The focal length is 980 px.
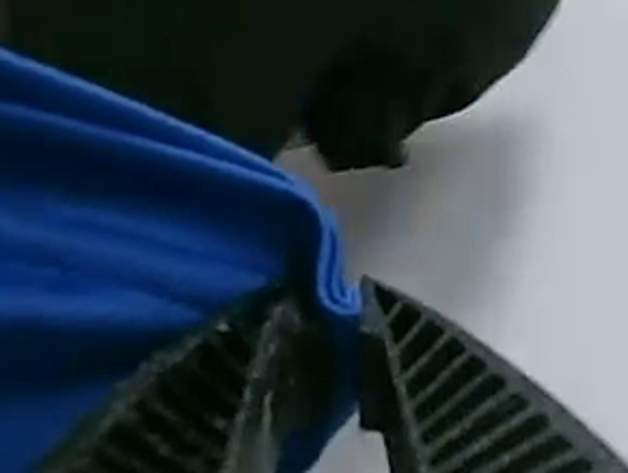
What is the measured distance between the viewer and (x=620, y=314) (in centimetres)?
31.8

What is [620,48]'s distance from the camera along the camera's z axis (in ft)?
1.278

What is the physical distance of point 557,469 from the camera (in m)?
0.094

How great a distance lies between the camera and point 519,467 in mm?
94
